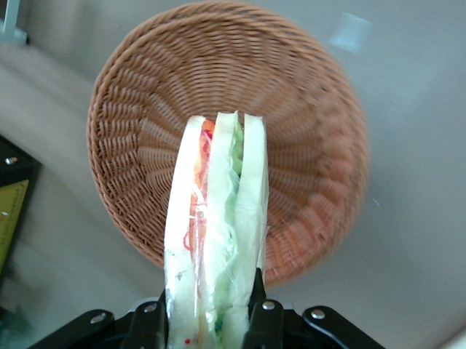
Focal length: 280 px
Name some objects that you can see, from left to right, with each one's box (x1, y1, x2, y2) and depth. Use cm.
- black and yellow object: [0, 136, 36, 275], 38.2 cm
- brown wicker basket: [88, 1, 368, 285], 30.2 cm

